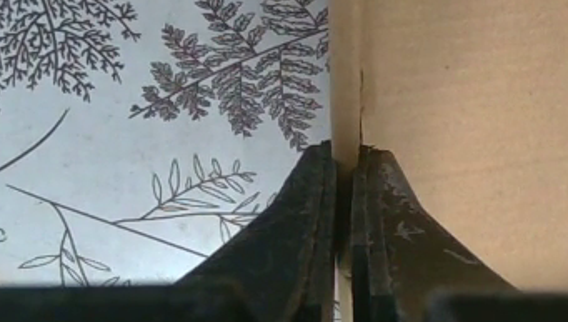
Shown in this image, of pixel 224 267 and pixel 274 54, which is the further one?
pixel 274 54

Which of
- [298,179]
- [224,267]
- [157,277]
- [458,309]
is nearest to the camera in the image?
[458,309]

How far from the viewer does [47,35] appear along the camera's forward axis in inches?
5.99

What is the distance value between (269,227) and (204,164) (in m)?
0.069

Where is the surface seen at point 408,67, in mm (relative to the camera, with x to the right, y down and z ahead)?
(28, -21, 155)

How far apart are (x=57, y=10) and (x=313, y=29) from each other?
5.3cm

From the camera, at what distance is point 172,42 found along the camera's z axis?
0.154 m

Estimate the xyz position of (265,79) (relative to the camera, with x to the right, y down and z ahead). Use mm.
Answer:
(-4, -18, 159)

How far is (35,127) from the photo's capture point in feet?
0.527

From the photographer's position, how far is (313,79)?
160 millimetres

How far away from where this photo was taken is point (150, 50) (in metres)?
0.155

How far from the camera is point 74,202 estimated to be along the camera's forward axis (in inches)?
6.65

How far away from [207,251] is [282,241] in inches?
3.29

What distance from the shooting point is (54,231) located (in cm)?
17.2

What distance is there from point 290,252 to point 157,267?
3.65 inches

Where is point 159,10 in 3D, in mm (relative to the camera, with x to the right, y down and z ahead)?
(-26, -32, 151)

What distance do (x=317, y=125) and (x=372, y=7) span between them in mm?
31

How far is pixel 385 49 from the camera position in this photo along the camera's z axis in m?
0.153

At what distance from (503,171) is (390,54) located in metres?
0.041

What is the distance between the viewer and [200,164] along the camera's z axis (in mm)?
167

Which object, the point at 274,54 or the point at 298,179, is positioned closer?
the point at 298,179

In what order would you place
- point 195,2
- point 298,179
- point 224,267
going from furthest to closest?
point 195,2 → point 298,179 → point 224,267

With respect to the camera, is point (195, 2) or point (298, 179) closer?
point (298, 179)
